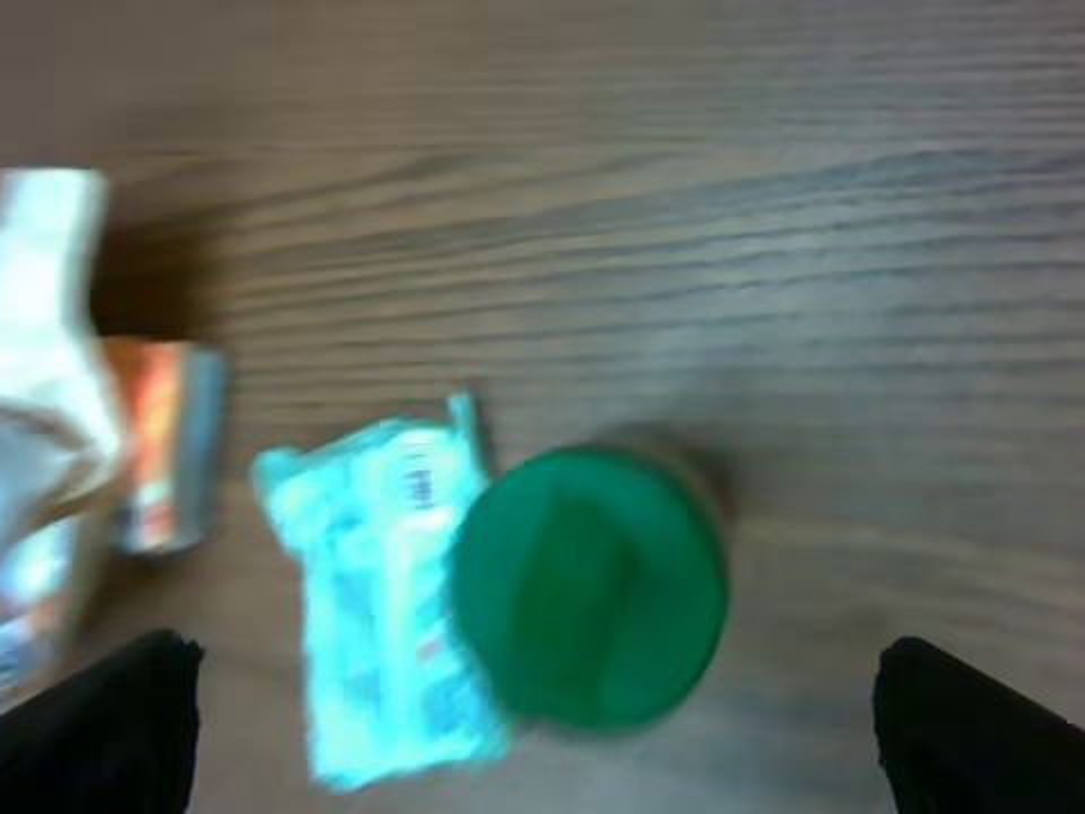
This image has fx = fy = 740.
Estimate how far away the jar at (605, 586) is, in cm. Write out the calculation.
Real size: about 6.5 cm
Edge pixels: (453, 586), (728, 586)
Apparent size = 728 - 453 = 275 px
Distance from the camera = focal length * real size / apparent size = 740 * 6.5 / 275 = 17.5 cm
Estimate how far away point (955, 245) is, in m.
0.226
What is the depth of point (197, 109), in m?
0.290
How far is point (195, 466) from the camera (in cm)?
27.7
